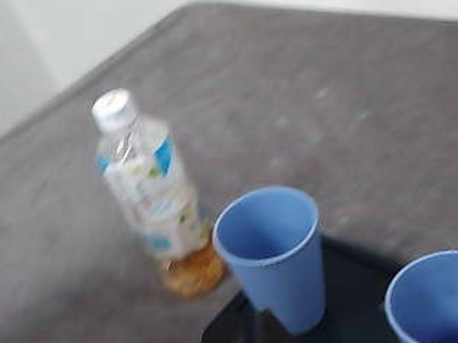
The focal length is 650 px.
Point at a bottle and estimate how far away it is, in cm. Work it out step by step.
Location: (140, 165)
Edge pixels: (122, 207), (187, 179)
Apparent size = √((187 − 122)² + (207 − 179)²) = 71 px
Actual size ≈ 5.7 cm
Distance = focal length × actual size / apparent size = 650 × 5.7 / 71 = 52.2 cm
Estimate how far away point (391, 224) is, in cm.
60.2
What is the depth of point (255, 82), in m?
0.854
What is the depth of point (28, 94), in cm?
148.8
